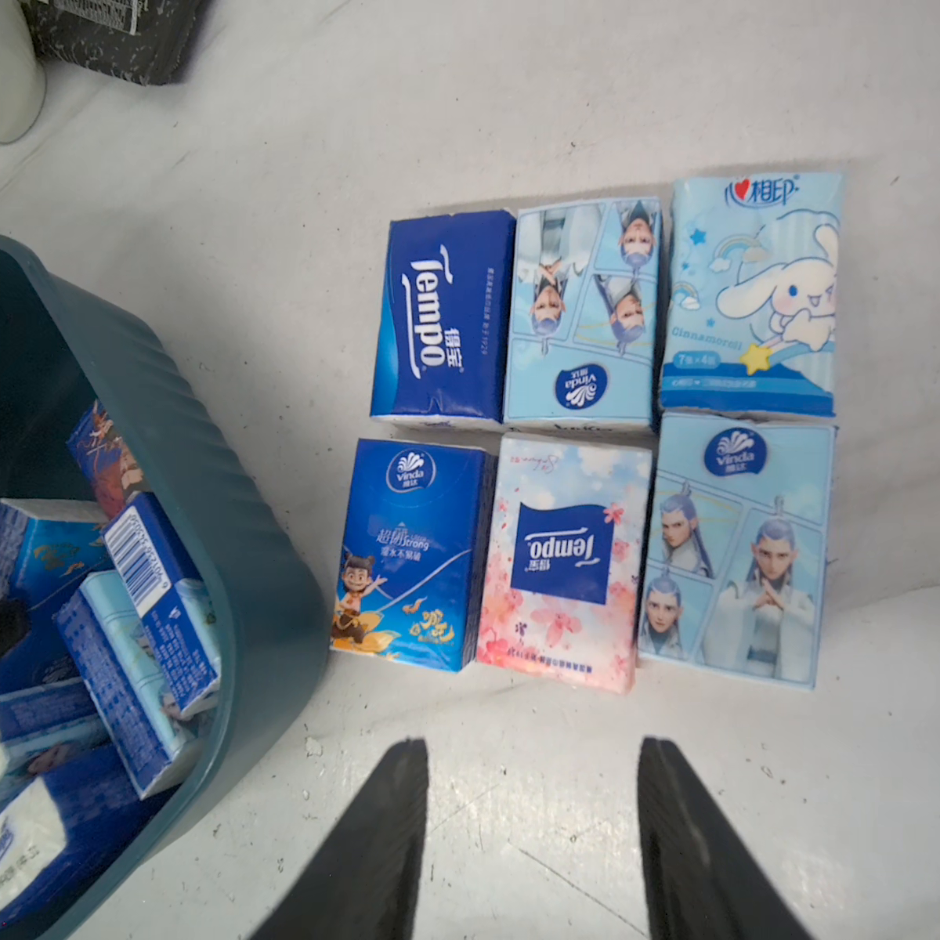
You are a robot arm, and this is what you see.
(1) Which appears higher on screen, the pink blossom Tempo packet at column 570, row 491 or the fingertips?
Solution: The pink blossom Tempo packet at column 570, row 491
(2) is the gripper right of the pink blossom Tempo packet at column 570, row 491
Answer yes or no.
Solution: No
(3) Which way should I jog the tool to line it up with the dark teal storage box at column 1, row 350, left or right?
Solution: Left
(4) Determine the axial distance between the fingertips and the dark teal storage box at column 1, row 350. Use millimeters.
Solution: About 189 millimeters
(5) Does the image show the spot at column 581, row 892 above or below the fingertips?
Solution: Below
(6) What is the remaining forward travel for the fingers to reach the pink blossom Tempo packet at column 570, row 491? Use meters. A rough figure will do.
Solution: About 0.09 meters
